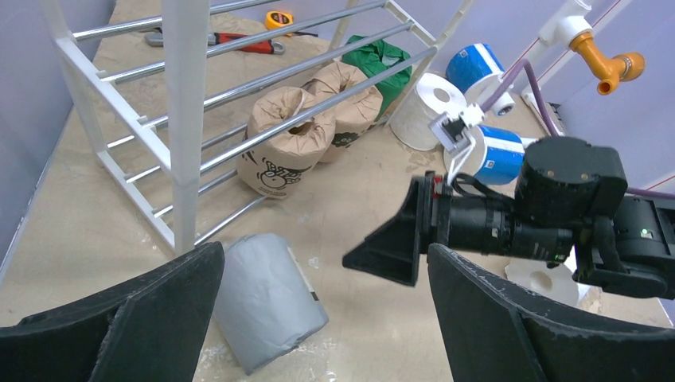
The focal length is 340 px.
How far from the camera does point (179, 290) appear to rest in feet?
0.350

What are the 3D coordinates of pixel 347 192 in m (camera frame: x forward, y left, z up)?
(0.570, -0.009, -0.001)

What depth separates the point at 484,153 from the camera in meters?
0.601

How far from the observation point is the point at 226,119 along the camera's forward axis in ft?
1.824

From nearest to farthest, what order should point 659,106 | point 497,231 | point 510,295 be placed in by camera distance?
point 510,295 → point 497,231 → point 659,106

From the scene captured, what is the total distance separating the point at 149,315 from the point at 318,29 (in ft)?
2.580

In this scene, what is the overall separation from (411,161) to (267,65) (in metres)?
0.333

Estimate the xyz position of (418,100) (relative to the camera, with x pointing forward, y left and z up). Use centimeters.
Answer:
(61.4, -13.7, 16.4)

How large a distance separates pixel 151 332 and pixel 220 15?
2.399 feet

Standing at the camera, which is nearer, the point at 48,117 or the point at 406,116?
the point at 48,117

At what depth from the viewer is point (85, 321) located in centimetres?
6.9

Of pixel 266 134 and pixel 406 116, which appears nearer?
pixel 266 134

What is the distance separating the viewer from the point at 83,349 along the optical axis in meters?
0.067

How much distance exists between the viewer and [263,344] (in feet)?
1.050

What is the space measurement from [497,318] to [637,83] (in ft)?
3.655

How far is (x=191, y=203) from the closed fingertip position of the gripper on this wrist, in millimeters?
200

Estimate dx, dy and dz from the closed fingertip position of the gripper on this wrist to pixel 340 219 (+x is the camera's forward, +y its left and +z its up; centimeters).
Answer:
(39.0, -0.5, -1.7)

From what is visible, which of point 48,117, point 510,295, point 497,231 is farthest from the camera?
point 48,117

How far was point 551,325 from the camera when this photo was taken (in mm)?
64

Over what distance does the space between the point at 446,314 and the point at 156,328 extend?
9.2 cm

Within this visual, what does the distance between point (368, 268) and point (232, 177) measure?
26.7 centimetres

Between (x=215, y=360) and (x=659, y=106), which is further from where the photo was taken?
(x=659, y=106)

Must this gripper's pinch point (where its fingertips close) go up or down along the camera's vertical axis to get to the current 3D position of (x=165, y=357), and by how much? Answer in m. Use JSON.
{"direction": "down", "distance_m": 0.023}

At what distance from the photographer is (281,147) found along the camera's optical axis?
38.9cm

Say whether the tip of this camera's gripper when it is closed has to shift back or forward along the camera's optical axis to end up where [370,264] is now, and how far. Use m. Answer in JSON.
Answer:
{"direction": "forward", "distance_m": 0.193}

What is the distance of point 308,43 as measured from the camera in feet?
2.419

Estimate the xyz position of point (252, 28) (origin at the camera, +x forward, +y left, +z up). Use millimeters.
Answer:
(698, 182, 336)
